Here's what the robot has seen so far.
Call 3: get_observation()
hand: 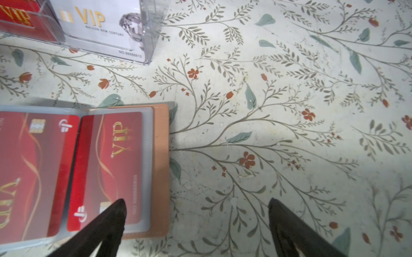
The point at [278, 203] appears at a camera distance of 0.088 m.
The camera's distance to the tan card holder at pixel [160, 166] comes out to 0.123 m.
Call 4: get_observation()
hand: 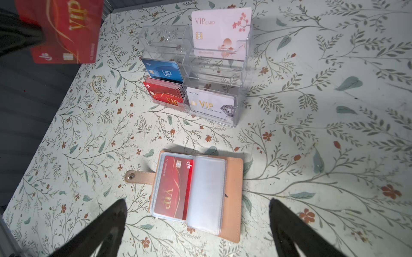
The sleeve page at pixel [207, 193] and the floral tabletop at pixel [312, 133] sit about 0.173 m from each other.
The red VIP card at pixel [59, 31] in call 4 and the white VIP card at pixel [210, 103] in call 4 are 0.188 m apart.
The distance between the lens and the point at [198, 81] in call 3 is 0.165 m.
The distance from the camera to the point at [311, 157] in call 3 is 0.151 m.
